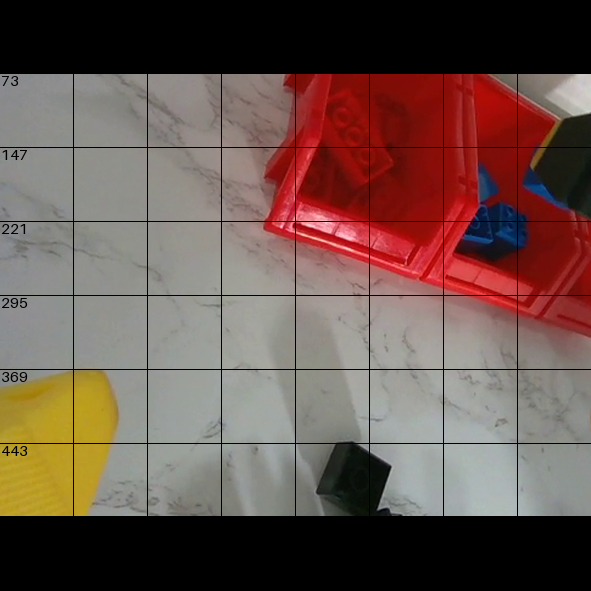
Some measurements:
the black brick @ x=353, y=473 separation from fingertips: 20.4 centimetres
